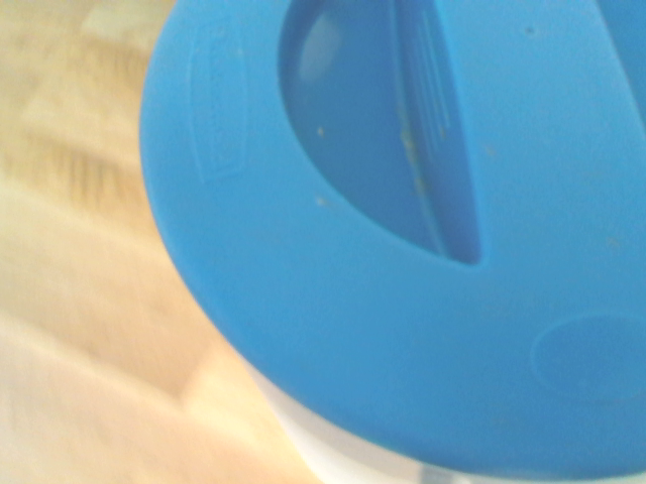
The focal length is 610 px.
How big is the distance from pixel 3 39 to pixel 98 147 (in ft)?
0.443

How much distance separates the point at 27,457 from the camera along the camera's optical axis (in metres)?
0.424

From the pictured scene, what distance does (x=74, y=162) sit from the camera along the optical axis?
0.485 m

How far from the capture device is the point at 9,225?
1.554 ft

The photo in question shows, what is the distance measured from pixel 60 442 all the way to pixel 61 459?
0.011 metres

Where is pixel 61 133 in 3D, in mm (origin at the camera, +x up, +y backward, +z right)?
(82, -492, -210)

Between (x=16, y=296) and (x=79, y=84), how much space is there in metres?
0.177

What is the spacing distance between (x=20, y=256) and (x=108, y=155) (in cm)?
10.0

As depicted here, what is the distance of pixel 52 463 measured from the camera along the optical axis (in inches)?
16.61

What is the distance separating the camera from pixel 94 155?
1.592ft

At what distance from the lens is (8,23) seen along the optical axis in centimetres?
52.2

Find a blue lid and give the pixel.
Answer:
[404,252]

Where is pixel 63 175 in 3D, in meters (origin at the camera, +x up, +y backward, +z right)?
(0.047, -0.482, -0.204)

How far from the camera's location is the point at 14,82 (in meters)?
0.506

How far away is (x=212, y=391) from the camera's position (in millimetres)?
430
